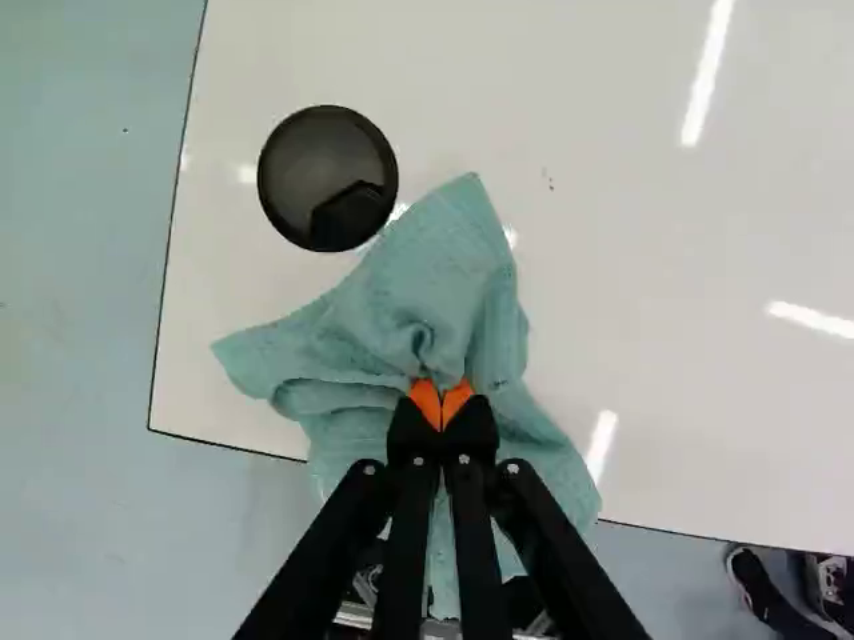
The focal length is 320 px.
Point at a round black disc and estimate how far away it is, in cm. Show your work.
Location: (327, 166)
Edges: (327, 106), (327, 251)
Size in pixels = 251 - 106 = 145 px
Physical size ≈ 9.0 cm
Distance = focal length * physical size / size in pixels = 320 * 9.0 / 145 = 19.9 cm
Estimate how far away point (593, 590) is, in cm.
8.4
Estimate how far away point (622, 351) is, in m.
0.212
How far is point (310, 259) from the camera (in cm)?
20.9
